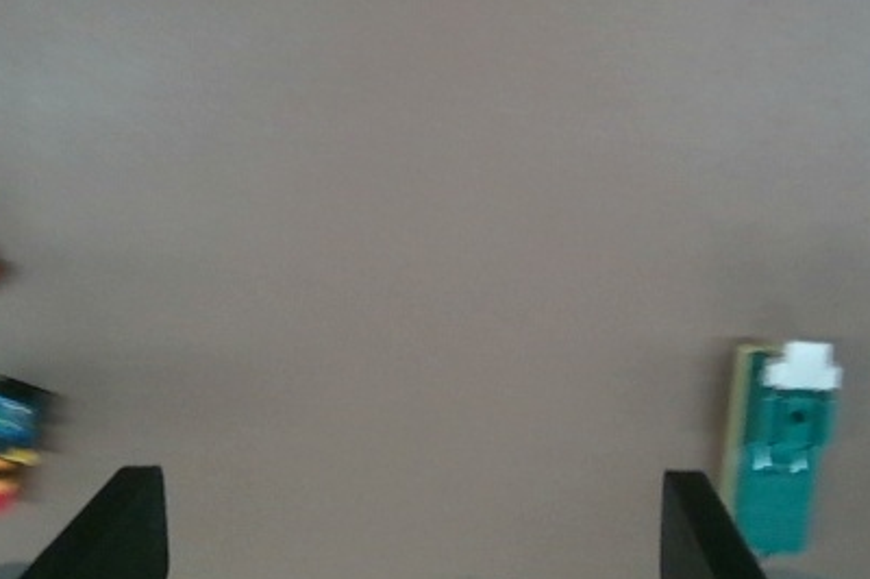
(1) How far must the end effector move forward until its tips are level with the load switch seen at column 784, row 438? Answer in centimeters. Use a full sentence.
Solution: Ignoring sideways offset, the load switch seen at column 784, row 438 is ahead of the fingertips along the approach axis by 31.0 cm.
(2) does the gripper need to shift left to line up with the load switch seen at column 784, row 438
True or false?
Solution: false
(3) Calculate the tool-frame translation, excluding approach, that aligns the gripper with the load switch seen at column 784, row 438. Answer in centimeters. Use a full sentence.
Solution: In the gripper's frame, pointing the fingers straight at the load switch seen at column 784, row 438 calls for a shift of 19.2 cm to the right and 10.3 cm down.
